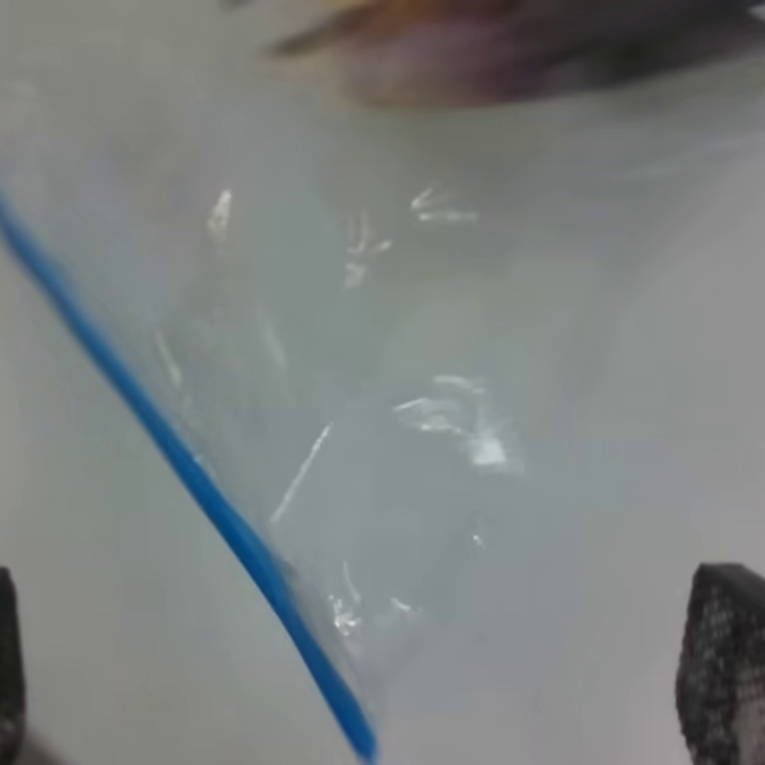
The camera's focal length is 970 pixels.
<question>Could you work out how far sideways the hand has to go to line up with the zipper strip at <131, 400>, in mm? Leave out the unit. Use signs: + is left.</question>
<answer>68</answer>
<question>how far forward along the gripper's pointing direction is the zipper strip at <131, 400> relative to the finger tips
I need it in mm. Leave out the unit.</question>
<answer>237</answer>
